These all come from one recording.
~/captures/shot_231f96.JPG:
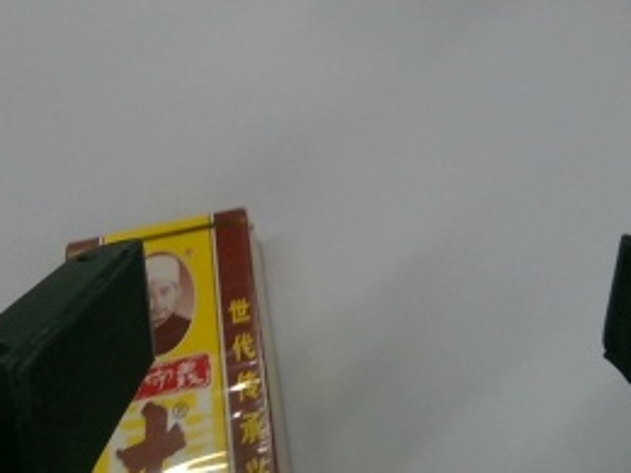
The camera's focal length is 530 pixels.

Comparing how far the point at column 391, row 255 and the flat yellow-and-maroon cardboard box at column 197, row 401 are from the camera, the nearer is the flat yellow-and-maroon cardboard box at column 197, row 401.
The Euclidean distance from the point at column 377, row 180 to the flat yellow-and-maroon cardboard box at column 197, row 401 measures 101 mm.
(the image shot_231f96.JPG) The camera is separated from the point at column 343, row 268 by 180 mm.
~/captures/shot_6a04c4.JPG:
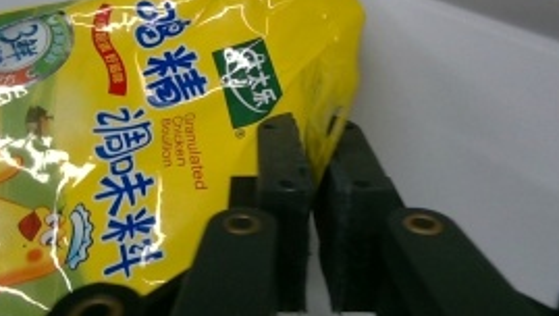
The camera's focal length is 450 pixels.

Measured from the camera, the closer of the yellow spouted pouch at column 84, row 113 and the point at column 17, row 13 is the yellow spouted pouch at column 84, row 113.
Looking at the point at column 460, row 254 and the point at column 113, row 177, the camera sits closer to the point at column 460, row 254.
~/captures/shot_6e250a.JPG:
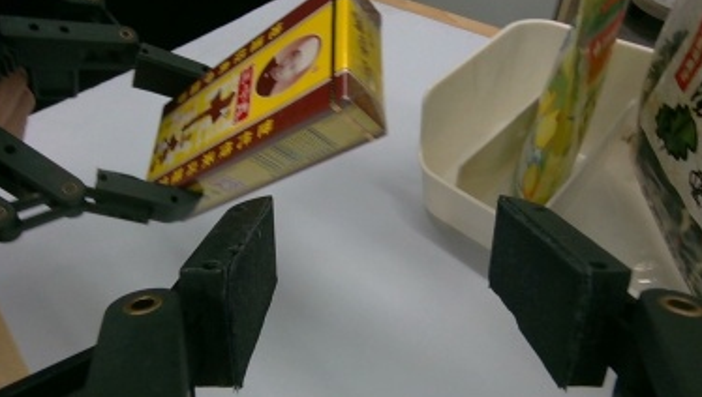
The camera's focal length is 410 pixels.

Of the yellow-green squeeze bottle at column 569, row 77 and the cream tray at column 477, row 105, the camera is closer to the yellow-green squeeze bottle.
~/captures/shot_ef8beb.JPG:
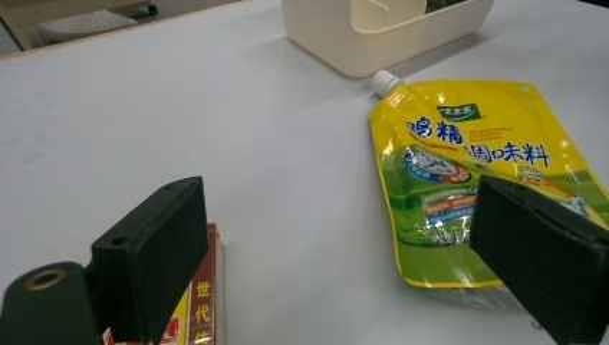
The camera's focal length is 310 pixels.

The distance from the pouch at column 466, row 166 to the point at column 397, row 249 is 86 mm.
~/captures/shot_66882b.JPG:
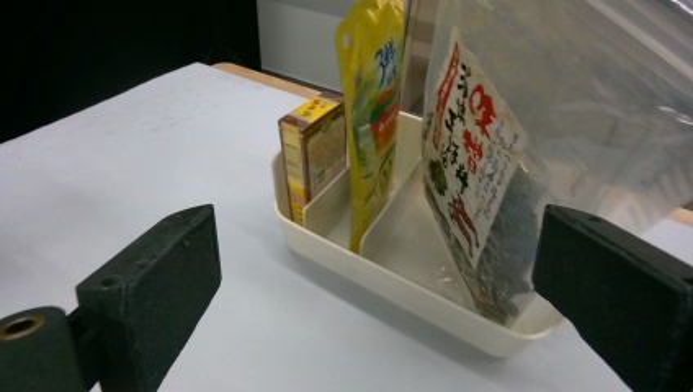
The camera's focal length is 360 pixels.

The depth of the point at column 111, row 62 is 1326 mm.
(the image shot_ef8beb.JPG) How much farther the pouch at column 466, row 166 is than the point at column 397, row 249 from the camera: 48 mm.
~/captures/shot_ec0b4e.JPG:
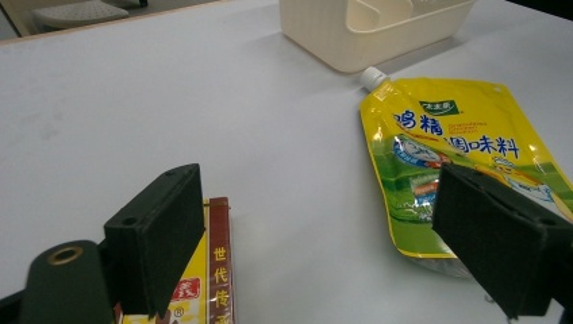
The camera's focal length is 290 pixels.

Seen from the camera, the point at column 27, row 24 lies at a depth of 1080 mm.
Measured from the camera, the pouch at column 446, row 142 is 235 mm away.
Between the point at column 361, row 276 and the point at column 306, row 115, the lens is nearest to the point at column 361, row 276.
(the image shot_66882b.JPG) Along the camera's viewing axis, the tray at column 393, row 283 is 260 mm out.
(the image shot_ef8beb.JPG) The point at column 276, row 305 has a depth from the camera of 157 mm.
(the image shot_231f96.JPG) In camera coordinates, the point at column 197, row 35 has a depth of 248 mm.
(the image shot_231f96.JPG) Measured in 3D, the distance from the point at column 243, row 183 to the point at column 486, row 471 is 127 mm.
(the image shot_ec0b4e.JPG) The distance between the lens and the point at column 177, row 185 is 81 mm.
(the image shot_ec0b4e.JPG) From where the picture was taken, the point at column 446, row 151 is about 213 mm away.
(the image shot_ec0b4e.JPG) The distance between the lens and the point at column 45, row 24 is 1457 mm.
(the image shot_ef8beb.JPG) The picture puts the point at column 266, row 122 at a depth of 255 mm.
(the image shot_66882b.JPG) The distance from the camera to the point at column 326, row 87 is 1684 mm.
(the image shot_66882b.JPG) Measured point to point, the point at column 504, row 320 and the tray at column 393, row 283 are 78 mm apart.
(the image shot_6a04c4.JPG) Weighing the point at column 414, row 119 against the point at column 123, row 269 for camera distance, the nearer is the point at column 123, row 269.
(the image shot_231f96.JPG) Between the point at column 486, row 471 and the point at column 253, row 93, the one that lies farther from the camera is the point at column 253, row 93.
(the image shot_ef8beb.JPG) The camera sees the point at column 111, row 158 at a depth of 226 mm.
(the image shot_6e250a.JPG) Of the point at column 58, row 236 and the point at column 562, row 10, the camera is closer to the point at column 58, row 236.
